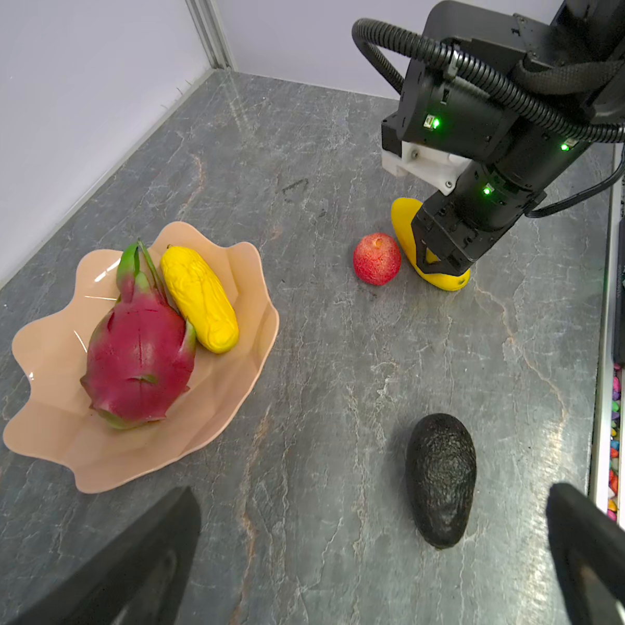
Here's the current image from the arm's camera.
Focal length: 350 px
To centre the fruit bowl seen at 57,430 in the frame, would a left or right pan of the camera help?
left
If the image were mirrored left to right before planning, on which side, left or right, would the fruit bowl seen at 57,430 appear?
right
